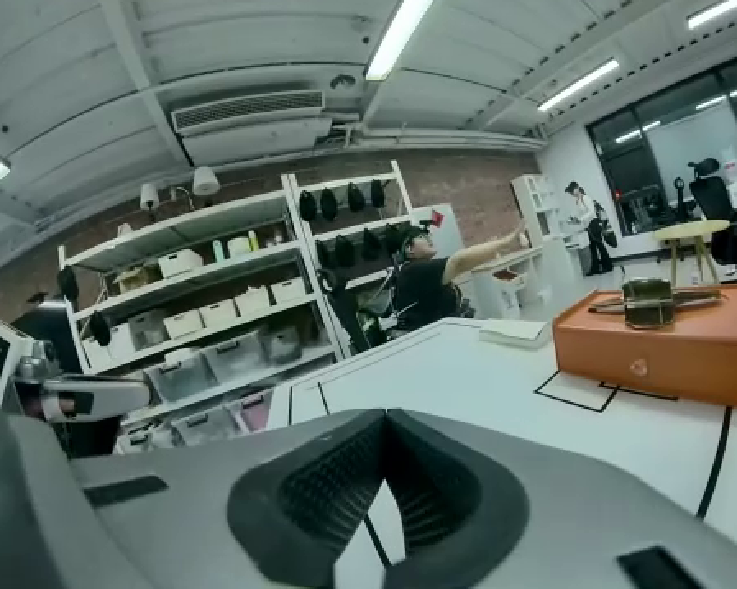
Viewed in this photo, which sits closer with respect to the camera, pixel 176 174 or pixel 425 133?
pixel 176 174

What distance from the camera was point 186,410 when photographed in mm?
1616

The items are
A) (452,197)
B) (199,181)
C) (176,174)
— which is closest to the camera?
(199,181)

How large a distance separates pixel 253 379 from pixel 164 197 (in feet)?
6.81

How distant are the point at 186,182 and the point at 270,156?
0.96 m

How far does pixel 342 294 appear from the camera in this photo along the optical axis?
1.42 m

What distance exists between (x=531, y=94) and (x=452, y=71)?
47.67 inches

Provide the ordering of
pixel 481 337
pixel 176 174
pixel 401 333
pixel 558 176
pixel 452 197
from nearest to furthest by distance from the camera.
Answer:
pixel 481 337 < pixel 401 333 < pixel 176 174 < pixel 452 197 < pixel 558 176

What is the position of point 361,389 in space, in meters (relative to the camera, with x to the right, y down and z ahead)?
(-0.015, 0.194, 0.491)

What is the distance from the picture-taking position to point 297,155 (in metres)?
2.43

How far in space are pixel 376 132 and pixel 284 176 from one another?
49.41 inches

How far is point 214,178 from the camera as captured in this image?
5.621 feet

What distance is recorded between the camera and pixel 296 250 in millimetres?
2057

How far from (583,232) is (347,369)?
14.026 ft

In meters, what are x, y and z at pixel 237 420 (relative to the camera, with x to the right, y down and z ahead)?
(-0.982, 0.935, 1.642)

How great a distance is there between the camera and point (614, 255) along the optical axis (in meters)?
3.17

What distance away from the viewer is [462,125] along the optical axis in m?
3.33

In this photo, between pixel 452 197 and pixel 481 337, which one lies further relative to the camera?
pixel 452 197

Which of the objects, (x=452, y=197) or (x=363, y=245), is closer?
(x=363, y=245)

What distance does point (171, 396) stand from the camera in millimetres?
1522

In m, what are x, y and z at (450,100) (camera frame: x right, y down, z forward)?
(1.032, -2.539, 2.617)

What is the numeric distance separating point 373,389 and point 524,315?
2855 millimetres

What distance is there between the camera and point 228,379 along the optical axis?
5.560 feet
